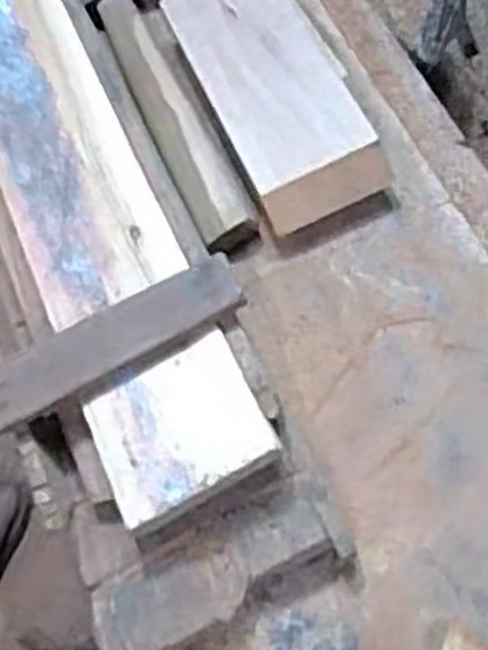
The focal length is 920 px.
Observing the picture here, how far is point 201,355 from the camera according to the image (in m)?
0.630

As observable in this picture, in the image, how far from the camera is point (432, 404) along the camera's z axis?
67.9 cm

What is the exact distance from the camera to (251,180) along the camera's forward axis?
0.736 m

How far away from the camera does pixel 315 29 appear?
81.2 cm

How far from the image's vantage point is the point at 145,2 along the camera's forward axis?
0.868 meters

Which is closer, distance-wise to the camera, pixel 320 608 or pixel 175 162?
pixel 320 608

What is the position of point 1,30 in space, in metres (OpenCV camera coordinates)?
(-0.213, -0.257, 0.787)

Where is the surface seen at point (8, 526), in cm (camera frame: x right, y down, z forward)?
(-33.1, 27.9, 137.0)

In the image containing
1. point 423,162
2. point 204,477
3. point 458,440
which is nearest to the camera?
point 204,477

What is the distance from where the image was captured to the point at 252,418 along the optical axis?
0.607 m

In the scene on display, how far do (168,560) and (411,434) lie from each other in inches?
7.44

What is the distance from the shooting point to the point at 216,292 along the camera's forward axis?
61.8cm

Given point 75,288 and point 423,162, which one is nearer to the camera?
point 75,288

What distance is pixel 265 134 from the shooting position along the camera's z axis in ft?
2.458

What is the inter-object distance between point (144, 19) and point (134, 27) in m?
0.017

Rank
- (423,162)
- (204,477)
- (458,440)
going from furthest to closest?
(423,162) > (458,440) > (204,477)

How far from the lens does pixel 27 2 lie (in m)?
0.789

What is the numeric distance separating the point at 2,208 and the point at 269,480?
29.2 cm

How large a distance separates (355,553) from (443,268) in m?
0.226

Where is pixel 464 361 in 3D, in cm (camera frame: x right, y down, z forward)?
(16.3, 2.6, 68.9)

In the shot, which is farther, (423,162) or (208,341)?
(423,162)

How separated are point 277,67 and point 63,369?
0.321 m

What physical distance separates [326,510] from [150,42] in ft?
1.501
